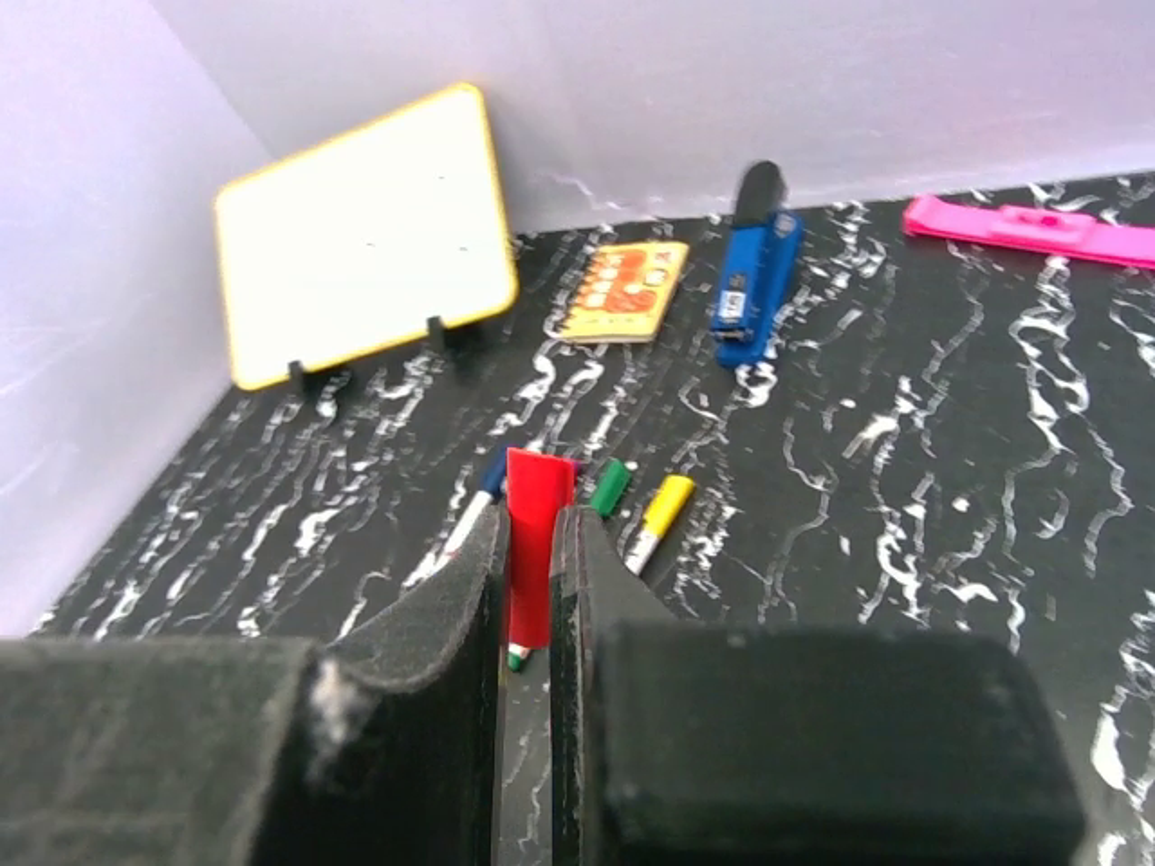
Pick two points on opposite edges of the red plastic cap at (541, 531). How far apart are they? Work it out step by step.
Physical size ≈ 4.1 cm
Endpoints: (541, 455), (541, 646)
Apparent size = 646 - 455 = 191 px
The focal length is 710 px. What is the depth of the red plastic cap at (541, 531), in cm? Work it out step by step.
Depth = focal length * physical size / apparent size = 710 * 4.1 / 191 = 15.2 cm
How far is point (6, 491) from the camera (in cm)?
61.5
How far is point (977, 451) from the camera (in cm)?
36.5
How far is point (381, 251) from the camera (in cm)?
62.6
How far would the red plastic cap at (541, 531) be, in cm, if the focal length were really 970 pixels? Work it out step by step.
Depth = focal length * physical size / apparent size = 970 * 4.1 / 191 = 20.8 cm
